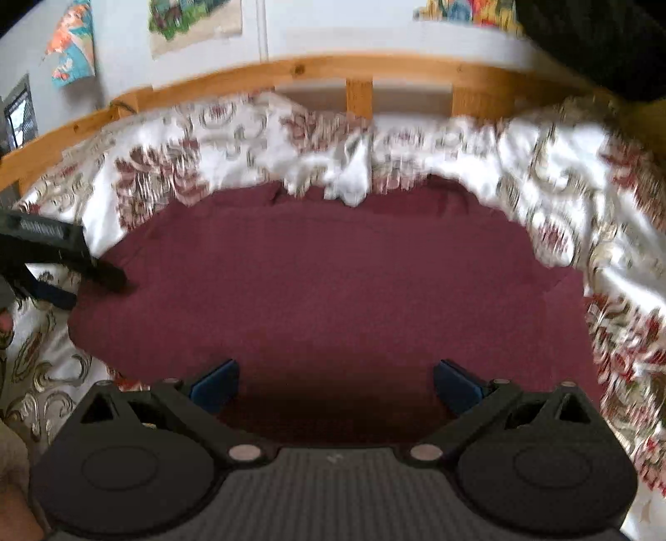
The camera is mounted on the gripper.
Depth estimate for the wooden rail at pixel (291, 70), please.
45.1 cm or so.
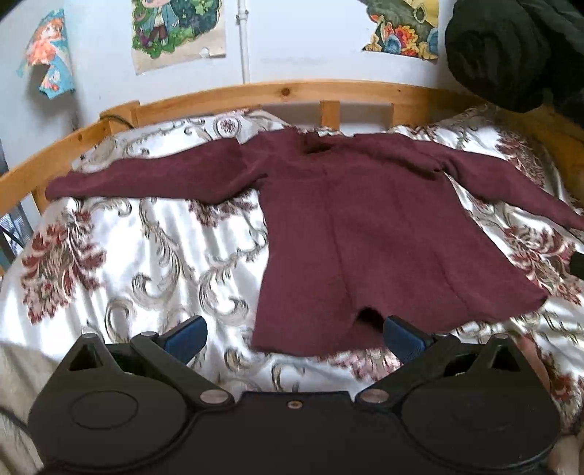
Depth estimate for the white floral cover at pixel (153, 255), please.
31.0 cm or so.
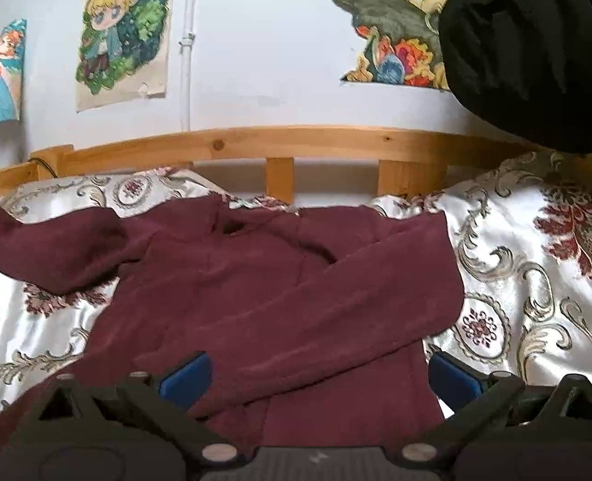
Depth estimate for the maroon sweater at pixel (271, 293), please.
34.5 cm or so.
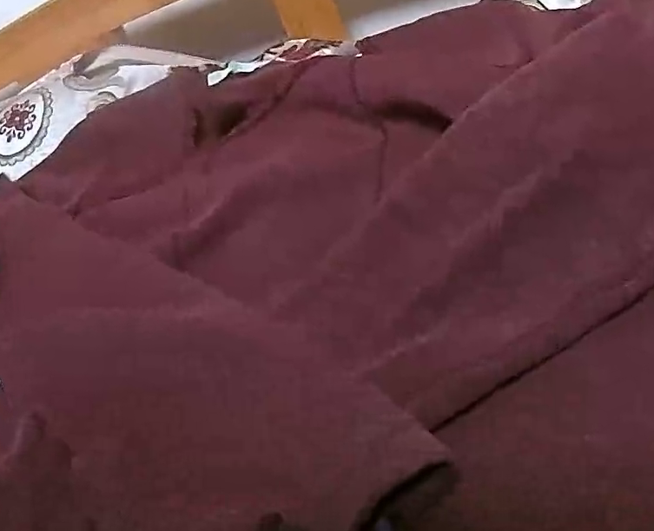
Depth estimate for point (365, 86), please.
33.2 cm or so.
